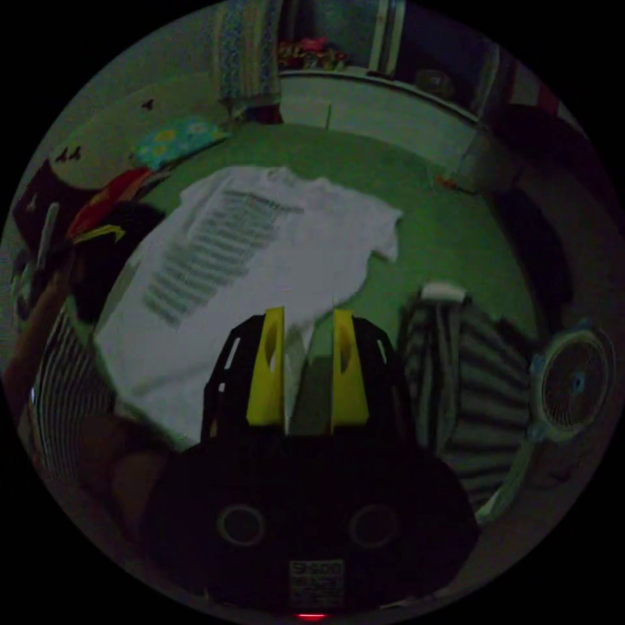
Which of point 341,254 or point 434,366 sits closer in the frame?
point 434,366

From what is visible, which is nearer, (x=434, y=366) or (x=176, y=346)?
(x=434, y=366)

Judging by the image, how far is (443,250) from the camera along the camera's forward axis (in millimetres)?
495

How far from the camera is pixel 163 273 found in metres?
0.408

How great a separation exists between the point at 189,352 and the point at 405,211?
79.2 cm

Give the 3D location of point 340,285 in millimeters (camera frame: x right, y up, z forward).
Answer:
(60, 75, 406)

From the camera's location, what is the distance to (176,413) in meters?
0.302

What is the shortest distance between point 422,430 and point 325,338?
9.39 inches

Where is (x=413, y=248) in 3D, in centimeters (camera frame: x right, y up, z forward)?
(29.8, 21.0, 48.0)

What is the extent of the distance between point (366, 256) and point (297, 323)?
0.784ft

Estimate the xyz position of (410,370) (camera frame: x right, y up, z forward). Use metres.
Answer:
(0.159, -0.085, 0.271)

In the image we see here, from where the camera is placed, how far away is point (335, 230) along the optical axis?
1.539 feet

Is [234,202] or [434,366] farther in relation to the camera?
[234,202]

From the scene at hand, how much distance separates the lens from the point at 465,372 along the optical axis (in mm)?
221

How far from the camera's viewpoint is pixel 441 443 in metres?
0.180

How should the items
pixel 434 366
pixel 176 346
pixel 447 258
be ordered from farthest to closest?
pixel 447 258 > pixel 176 346 > pixel 434 366

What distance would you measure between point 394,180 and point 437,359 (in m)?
0.833

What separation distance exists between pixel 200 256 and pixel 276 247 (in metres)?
0.213

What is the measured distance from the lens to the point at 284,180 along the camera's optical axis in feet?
1.879

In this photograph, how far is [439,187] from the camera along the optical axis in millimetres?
711

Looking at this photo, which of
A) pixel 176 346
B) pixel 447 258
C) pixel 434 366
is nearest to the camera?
pixel 434 366

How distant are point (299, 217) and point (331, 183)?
0.258m

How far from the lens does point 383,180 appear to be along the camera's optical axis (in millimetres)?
643
